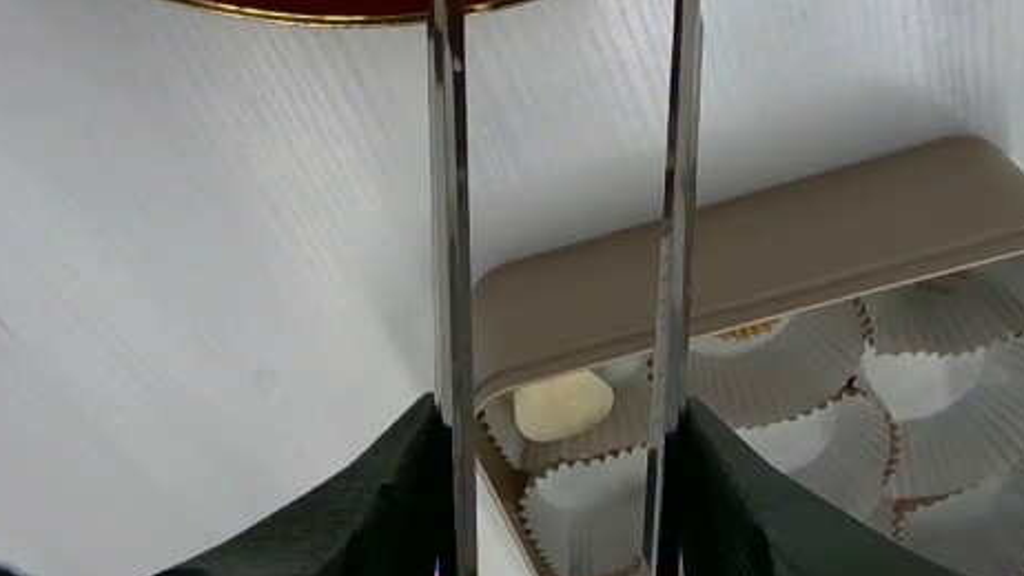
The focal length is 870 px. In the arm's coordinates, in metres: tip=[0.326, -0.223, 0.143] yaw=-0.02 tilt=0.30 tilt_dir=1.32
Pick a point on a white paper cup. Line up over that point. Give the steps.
White paper cup: at (987, 304)
Going straight down, the gripper lands at: (531, 125)
Offset right in the picture ≈ 0.144 m
Offset up in the picture ≈ -0.056 m
Picture right, in the arm's axes = (cos(yaw), sin(yaw)) = (cos(-0.02), sin(-0.02)) = (1.000, -0.020)
Picture up, in the arm's axes = (-sin(yaw), cos(yaw)) = (0.020, 1.000)
Move = offset right × picture right + offset up × picture up = 0.144 × (1.000, -0.020) + (-0.056) × (0.020, 1.000) = (0.143, -0.059) m
New position = tip + move = (0.326, -0.223) + (0.143, -0.059) = (0.469, -0.282) m
Length of the move = √(0.143² + (-0.059)²) = 0.155 m
Lined up before the move (within 0.02 m)? 0.155 ≥ 0.02, so no
